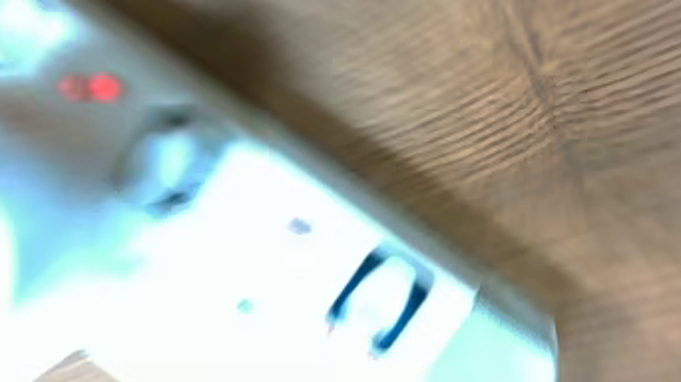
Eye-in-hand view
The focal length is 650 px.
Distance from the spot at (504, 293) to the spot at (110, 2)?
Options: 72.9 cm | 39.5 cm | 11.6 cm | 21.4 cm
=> 11.6 cm
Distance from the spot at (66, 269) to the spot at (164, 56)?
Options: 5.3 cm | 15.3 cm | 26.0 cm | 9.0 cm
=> 5.3 cm
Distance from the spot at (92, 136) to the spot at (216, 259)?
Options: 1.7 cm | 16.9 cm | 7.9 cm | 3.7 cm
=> 3.7 cm
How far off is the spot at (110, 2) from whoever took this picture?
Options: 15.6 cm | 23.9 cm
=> 15.6 cm
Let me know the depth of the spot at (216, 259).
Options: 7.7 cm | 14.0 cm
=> 14.0 cm
